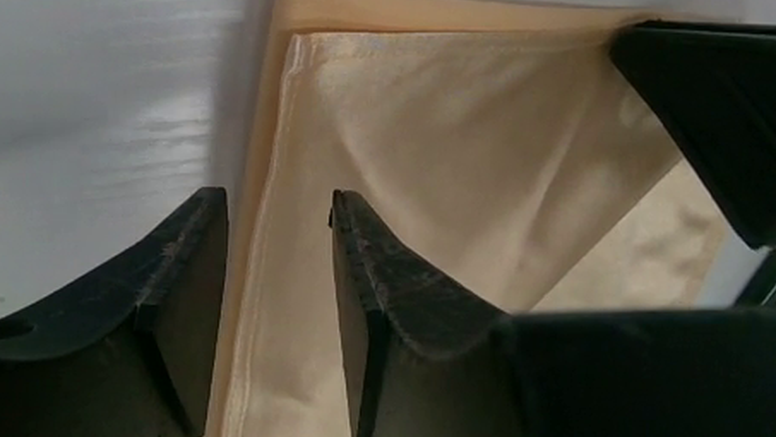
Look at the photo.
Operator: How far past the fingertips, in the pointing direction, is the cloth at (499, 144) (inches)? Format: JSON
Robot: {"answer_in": 2.4}
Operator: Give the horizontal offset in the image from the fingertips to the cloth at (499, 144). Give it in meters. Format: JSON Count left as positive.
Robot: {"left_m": -0.074}
